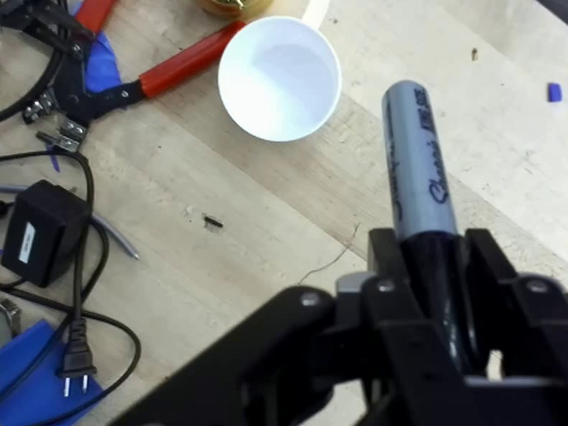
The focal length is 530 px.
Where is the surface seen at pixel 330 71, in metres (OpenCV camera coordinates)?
(0.028, -0.085, 0.317)

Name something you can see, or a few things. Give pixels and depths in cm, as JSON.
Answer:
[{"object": "cup", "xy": [279, 80], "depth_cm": 32.6}, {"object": "pen", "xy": [418, 159], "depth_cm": 18.0}]

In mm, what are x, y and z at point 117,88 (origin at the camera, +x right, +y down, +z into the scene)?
(-120, -91, 398)

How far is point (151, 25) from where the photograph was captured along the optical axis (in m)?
0.40

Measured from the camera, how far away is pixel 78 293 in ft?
1.39

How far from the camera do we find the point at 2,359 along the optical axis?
0.41 metres

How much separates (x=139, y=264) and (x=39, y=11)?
0.633 ft

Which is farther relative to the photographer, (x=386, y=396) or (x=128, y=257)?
(x=128, y=257)

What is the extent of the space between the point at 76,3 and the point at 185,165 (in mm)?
137

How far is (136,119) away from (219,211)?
3.63 inches

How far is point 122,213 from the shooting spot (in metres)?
0.42

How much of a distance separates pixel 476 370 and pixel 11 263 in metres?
0.36

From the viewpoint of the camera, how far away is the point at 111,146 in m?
0.41

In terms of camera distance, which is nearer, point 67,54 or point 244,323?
point 244,323

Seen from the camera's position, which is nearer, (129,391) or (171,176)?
(171,176)

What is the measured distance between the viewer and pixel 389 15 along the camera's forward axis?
37.8 cm

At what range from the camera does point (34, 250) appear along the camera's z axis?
1.274 feet

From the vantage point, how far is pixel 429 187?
170 millimetres
